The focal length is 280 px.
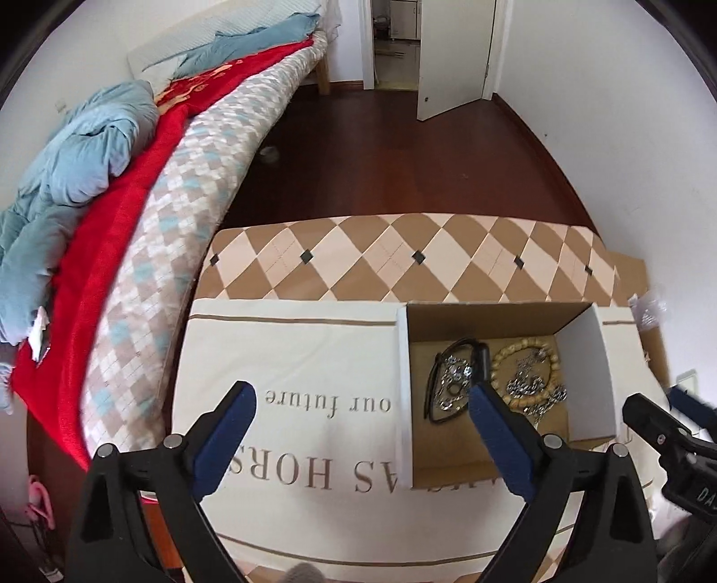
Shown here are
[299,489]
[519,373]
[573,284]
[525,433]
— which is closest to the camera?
[525,433]

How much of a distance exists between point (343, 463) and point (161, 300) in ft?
1.002

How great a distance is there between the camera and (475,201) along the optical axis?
0.961 meters

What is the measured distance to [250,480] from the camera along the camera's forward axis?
19.6cm

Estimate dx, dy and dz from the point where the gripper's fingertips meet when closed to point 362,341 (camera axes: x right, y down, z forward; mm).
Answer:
(2, 0, 122)

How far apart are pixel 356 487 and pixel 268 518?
8.7cm

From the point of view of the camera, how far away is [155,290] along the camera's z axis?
296mm

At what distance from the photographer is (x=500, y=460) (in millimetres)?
77

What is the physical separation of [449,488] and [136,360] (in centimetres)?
37.4

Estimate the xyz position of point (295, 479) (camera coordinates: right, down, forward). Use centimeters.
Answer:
(-5.6, 15.0, 19.8)

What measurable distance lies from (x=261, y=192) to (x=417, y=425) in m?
1.108

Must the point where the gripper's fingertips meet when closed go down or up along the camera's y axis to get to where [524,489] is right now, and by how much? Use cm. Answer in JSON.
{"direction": "down", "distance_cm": 2.2}

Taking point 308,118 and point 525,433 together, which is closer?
point 525,433

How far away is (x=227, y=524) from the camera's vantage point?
0.173 meters

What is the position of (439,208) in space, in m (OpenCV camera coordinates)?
(0.289, -0.352, 0.942)

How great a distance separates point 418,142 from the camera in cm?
115.6

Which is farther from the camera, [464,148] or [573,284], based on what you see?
[464,148]

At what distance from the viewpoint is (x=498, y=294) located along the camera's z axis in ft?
0.872

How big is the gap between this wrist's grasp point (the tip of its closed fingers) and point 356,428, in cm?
11.2

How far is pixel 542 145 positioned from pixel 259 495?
1717 mm

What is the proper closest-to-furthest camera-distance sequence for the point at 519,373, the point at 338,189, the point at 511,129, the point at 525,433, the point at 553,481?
the point at 553,481
the point at 525,433
the point at 519,373
the point at 338,189
the point at 511,129

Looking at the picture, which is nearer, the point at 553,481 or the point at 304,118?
the point at 553,481

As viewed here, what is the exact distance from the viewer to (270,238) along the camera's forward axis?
312 millimetres

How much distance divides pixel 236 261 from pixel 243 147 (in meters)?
0.345

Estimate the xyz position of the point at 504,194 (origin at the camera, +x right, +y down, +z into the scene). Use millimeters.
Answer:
(607, -462, 980)

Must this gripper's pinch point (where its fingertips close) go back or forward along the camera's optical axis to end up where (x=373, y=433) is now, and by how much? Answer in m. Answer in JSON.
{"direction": "forward", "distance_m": 0.085}

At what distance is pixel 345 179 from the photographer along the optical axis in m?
1.038
